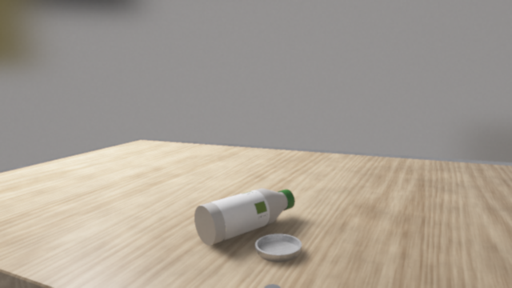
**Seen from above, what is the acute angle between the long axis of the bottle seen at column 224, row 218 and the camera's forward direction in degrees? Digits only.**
51

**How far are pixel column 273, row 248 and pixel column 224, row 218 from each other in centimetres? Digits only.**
7

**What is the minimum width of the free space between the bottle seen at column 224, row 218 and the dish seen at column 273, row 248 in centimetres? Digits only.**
3

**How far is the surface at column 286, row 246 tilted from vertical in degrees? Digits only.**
88

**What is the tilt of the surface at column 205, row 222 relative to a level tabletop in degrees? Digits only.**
90

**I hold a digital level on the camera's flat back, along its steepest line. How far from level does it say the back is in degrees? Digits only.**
79

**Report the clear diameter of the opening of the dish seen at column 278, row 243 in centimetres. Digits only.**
5

